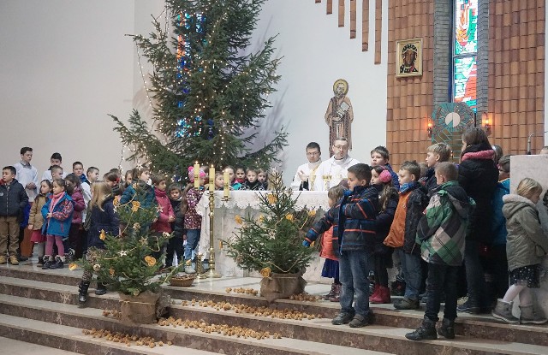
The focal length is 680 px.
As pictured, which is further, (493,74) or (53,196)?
(493,74)

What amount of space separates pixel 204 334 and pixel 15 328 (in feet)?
7.96

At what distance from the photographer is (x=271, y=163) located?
13055mm

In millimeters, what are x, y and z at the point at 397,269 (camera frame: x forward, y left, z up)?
(6898, -1249, -925)

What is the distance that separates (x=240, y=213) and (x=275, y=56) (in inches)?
217

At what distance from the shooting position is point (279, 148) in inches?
510

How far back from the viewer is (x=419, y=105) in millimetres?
11578

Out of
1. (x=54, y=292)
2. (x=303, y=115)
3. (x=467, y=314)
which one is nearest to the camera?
(x=467, y=314)

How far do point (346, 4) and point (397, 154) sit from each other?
291 centimetres

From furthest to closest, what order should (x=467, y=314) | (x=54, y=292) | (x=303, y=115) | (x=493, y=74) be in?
(x=303, y=115), (x=493, y=74), (x=54, y=292), (x=467, y=314)

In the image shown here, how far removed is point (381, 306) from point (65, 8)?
10.3m

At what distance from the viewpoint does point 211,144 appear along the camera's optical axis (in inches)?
464

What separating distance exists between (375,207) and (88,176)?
6290 mm

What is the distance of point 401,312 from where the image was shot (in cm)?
586

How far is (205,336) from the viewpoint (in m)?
6.34

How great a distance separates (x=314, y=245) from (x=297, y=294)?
740mm

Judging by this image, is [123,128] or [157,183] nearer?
[157,183]

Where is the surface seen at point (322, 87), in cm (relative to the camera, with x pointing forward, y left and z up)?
(1265, -90, 166)

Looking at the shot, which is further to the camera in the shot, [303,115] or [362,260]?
[303,115]

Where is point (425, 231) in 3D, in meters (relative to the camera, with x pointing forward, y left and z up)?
(5.39, -1.19, -0.43)

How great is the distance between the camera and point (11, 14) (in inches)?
541

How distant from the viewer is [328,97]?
41.2 feet

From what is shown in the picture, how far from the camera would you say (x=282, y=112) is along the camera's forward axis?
13227mm
